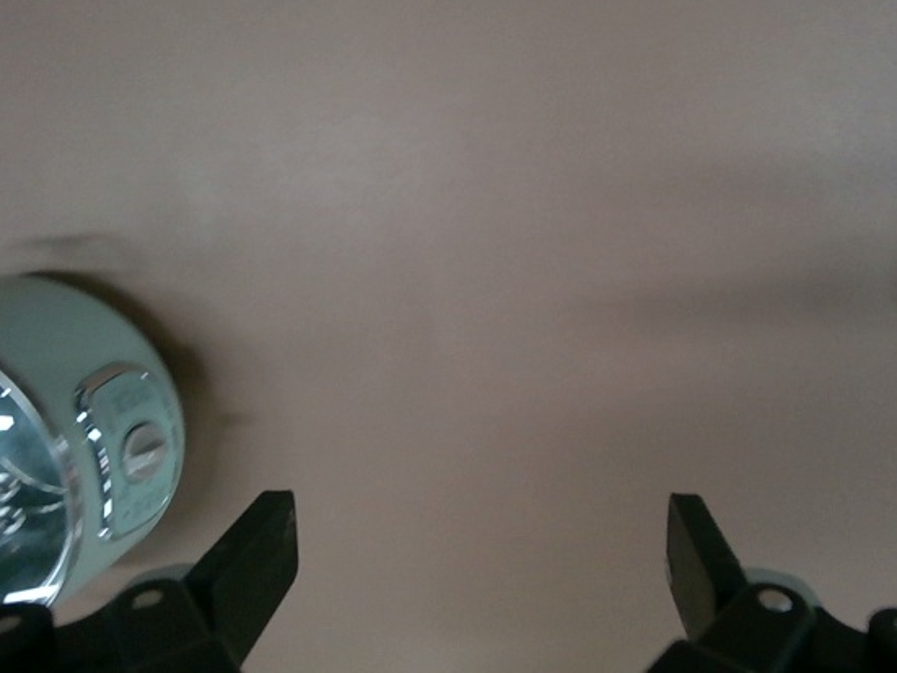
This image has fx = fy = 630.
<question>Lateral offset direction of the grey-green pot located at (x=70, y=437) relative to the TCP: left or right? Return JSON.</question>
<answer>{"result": "left"}</answer>
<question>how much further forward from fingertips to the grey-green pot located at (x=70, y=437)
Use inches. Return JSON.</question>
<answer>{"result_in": 9.0}</answer>
